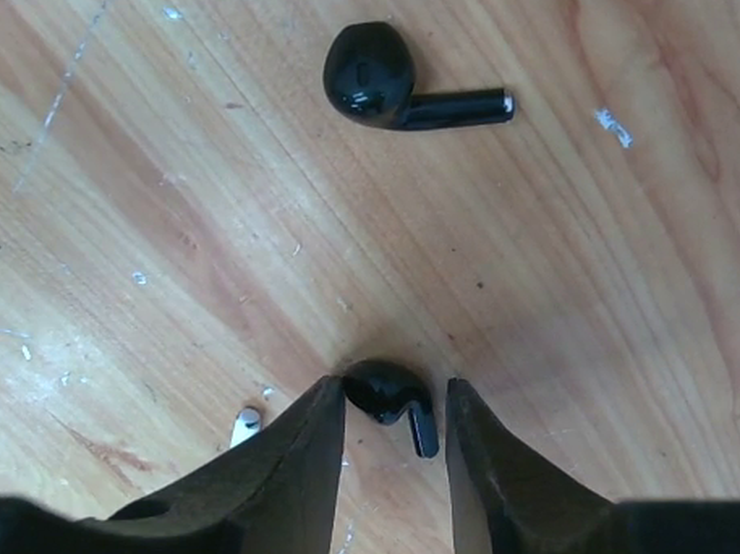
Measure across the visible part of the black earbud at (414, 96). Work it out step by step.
True size ≈ 2.6 cm
Endpoints: (331, 50), (466, 126)
Apparent size = √((466 - 331)² + (126 - 50)²) = 155 px
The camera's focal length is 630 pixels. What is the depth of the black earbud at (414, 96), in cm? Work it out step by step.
Distance from the camera = focal length × true size / apparent size = 630 × 2.6 / 155 = 10.6 cm
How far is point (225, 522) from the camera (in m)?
0.067
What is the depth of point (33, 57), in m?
0.113
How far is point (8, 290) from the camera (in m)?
0.142
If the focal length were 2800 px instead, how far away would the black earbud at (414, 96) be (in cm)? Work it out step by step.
Distance from the camera = focal length × true size / apparent size = 2800 × 2.6 / 155 = 47.0 cm
